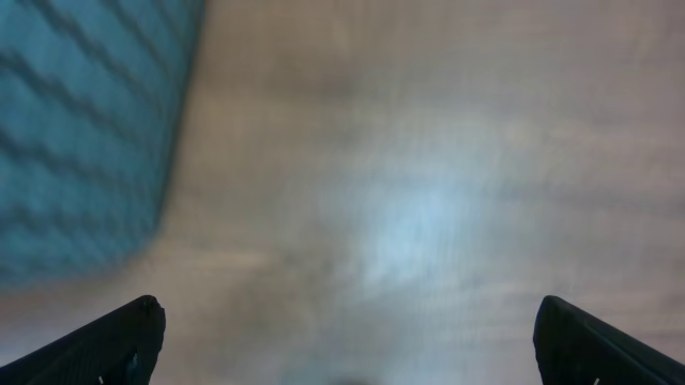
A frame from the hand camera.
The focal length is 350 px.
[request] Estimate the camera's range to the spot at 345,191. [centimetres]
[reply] 33.7 cm.
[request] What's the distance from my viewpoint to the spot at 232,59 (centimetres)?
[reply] 36.5 cm.
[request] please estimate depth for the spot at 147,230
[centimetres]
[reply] 32.8 cm.
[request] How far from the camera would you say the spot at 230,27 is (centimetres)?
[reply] 37.3 cm.
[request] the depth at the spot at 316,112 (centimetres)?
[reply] 35.3 cm.
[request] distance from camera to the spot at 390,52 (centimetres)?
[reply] 36.3 cm.
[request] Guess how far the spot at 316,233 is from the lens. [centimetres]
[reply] 33.1 cm.
